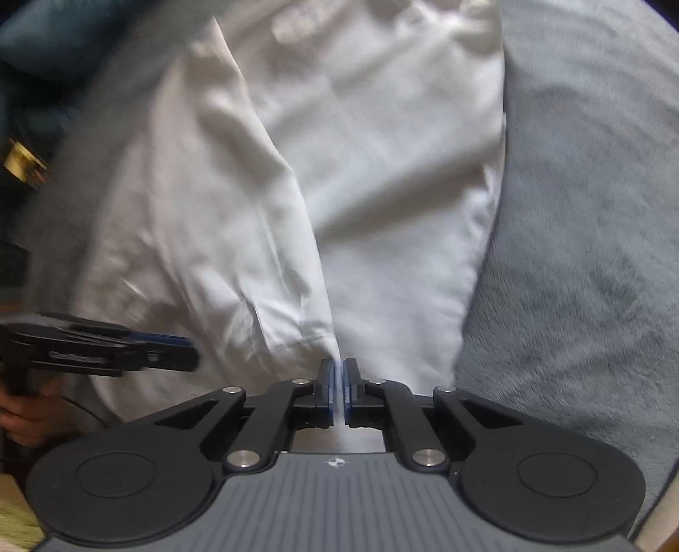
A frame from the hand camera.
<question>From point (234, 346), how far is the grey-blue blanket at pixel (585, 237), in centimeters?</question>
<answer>Around 22.9 centimeters</answer>
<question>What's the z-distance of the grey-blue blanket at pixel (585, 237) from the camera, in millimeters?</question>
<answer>Around 150 millimeters</answer>
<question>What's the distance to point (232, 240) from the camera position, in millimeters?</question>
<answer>Around 196 millimeters</answer>
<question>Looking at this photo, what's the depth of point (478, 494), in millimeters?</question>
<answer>Around 44 millimeters</answer>
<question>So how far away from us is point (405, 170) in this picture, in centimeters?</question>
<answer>Around 18.6 centimeters</answer>
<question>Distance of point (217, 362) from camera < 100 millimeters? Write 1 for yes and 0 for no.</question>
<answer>0</answer>
